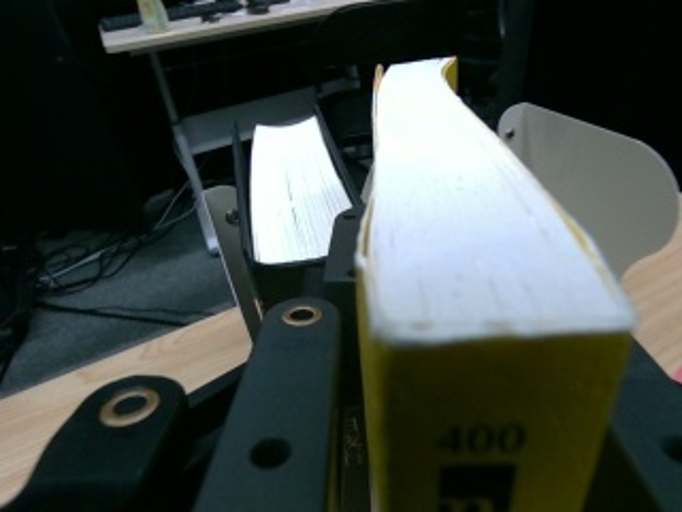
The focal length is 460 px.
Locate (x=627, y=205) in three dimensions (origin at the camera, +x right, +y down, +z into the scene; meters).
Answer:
(0.183, -0.032, 0.279)

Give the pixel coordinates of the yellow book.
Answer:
[465, 246]

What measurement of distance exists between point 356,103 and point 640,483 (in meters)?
1.66

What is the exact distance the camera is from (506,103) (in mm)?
1377

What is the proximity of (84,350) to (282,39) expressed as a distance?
1.37m

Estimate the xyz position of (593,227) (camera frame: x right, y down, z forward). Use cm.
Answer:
(18.0, -2.1, 31.3)

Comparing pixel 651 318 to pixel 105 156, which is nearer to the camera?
pixel 651 318

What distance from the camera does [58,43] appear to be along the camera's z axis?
1314 mm

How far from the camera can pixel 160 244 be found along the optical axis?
1.82m

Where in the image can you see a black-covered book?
[293, 193]

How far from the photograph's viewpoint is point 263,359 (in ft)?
0.23

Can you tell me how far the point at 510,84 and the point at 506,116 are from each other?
3.751ft

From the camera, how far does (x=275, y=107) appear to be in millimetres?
1919

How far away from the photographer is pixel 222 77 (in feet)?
6.32

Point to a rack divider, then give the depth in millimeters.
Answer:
(591, 182), 301 millimeters

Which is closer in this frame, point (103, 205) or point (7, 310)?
point (7, 310)

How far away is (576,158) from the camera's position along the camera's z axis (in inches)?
12.06

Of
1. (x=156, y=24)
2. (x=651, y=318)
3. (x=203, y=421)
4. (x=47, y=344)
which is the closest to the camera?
(x=203, y=421)

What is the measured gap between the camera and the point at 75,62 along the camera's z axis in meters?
1.35

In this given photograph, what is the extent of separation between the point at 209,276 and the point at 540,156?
1.41 metres
